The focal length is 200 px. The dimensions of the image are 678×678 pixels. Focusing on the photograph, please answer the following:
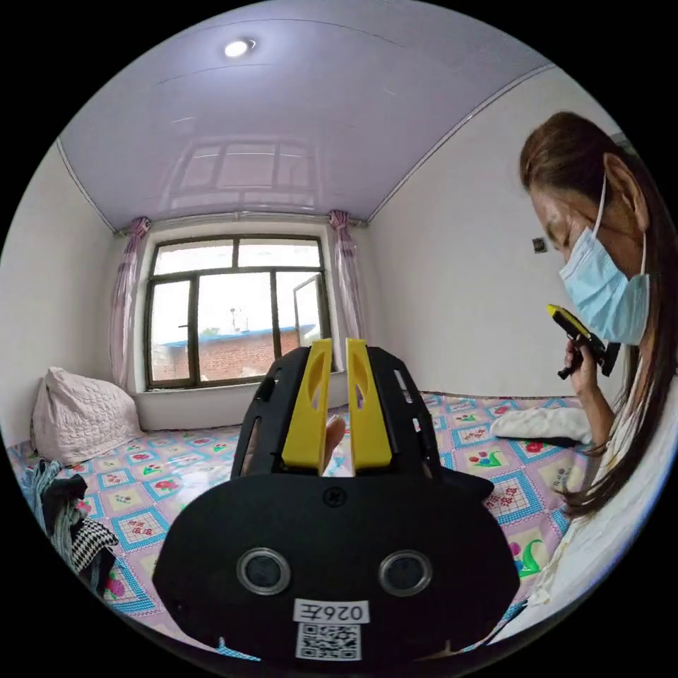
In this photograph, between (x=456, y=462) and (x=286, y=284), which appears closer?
(x=456, y=462)

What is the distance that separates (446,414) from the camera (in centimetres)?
140.0

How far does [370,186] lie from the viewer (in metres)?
1.914

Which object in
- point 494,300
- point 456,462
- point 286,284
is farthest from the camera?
point 286,284

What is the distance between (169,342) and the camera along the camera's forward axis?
1.746 metres

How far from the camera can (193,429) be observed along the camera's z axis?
157.4cm

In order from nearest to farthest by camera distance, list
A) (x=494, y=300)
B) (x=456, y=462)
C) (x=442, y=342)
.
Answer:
(x=456, y=462)
(x=494, y=300)
(x=442, y=342)

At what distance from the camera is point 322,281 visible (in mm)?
2471

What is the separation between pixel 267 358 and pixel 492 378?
2207 mm

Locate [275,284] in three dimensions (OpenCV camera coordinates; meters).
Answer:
(-0.835, -0.740, 2.287)

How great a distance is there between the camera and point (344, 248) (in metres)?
2.236

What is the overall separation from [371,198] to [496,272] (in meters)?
1.822

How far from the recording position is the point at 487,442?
854 millimetres

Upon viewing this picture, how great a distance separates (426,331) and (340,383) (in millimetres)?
1068

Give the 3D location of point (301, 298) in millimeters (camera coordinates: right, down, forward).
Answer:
(-524, -588, 2447)

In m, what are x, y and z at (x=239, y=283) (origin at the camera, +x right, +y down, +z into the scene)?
(-1.240, -0.733, 2.130)

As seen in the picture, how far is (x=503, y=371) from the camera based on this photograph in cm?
116.6

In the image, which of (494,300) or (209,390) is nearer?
(494,300)

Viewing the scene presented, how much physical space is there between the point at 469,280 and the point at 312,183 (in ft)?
6.316

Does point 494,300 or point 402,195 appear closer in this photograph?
point 494,300

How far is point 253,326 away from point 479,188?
2.634 metres

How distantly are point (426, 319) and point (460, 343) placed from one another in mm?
432

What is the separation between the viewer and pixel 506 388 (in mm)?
1142
